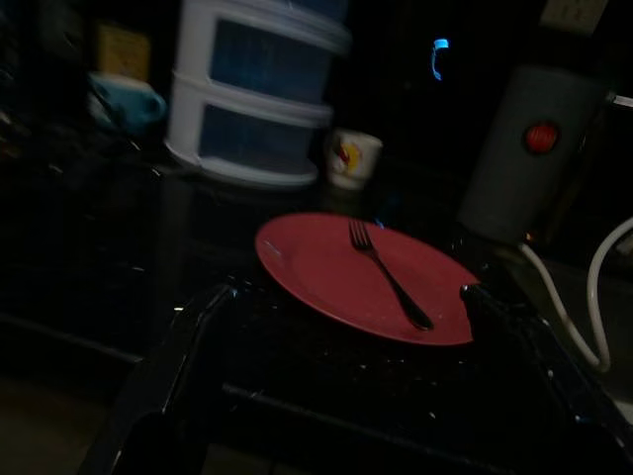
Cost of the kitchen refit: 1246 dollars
distance the plate @ column 317, row 261 and the spot at pixel column 242, row 205
=> 14.7cm
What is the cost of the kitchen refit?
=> 1246 dollars
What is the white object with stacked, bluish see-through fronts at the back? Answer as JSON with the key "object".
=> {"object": "plastic drawer unit"}
Measure the straight-line distance from the spot at pixel column 84, row 136 to the spot at pixel column 450, row 457.
=> 54.4cm
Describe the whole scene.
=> A dimly lit, dark glossy counter holds some tableware, with a white drawer unit and cups standing towards the back. A tall grey object with a red round mark stands on the right near a white cable. Dark gripper fingers reach in from the bottom of the view.
distance from camera to the plate @ column 317, row 261?
=> 37.2cm
How much farther from the camera is the spot at pixel column 481, row 220 than the spot at pixel column 324, row 307?
=> 33.3cm
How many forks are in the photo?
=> There is one fork.
